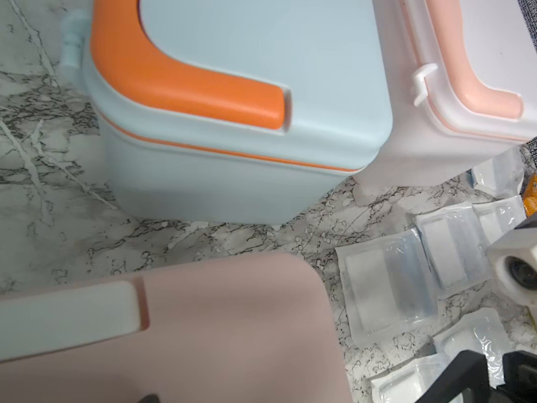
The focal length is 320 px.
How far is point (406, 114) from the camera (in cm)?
27.3
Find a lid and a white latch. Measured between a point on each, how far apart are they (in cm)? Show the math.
Lid: at (230, 38), depth ≈ 14.4 cm
White latch: at (420, 91), depth ≈ 25.3 cm
Gap in the image plane ≈ 12.2 cm
Depth gap = 25.3 - 14.4 = 10.9 cm
Distance = √(gap in the image plane² + depth gap²) = √(12.2² + 10.9²) = 16.4 cm
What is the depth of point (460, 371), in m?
0.191
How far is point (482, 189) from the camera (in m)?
0.474
